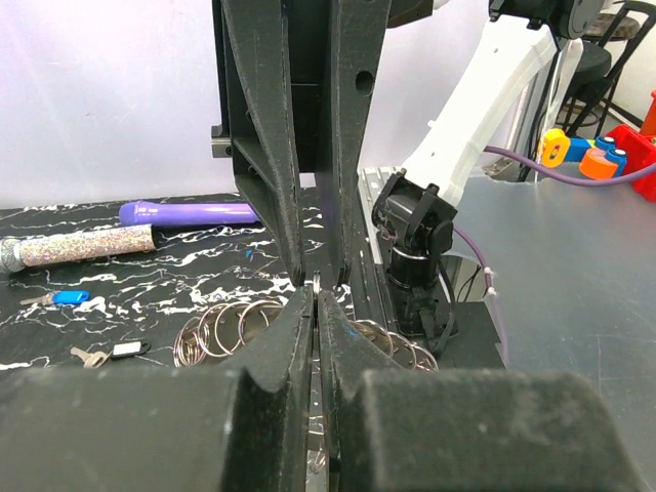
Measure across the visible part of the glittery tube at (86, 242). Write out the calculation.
Physical size ≈ 3.8 cm
Edges: (85, 232), (88, 257)
Size in the image = √((88 - 85)² + (257 - 232)²) = 25 px
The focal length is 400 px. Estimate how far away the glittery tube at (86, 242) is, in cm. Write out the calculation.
Distance from the camera = focal length · physical size / size in the image = 400 · 3.8 / 25 = 60.8 cm
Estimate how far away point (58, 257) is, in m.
0.584
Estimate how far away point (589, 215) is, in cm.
64.0
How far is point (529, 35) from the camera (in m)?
0.384
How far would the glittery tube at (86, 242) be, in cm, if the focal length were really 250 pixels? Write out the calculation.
Distance from the camera = focal length · physical size / size in the image = 250 · 3.8 / 25 = 38.0 cm
